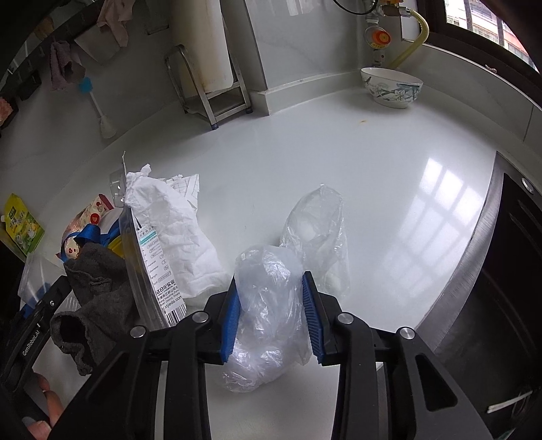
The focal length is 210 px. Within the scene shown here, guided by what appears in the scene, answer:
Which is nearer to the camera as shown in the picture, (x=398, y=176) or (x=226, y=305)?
(x=226, y=305)

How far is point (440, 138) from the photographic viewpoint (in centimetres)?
20.8

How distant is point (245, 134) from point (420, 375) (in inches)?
12.36

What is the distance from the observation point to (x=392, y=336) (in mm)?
65

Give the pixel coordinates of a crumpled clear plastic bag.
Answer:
(268,305)

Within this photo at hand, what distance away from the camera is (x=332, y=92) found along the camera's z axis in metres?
0.335

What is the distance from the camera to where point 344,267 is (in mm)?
133

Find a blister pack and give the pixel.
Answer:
(152, 257)

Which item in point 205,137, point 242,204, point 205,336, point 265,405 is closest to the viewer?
point 205,336

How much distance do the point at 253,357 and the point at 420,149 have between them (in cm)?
28.0

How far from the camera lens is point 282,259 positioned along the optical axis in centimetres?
11.2

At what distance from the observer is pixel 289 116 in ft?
0.954

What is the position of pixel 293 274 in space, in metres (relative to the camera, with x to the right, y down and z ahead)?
(0.011, 0.024, 0.111)

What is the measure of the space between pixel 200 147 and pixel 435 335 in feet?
1.142

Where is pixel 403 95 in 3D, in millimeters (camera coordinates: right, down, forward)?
(213, -219, 234)

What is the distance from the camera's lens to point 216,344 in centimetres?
6.6

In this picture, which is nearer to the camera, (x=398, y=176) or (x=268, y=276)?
(x=268, y=276)

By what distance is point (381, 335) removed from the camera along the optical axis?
0.224ft

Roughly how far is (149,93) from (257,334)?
54.0 cm
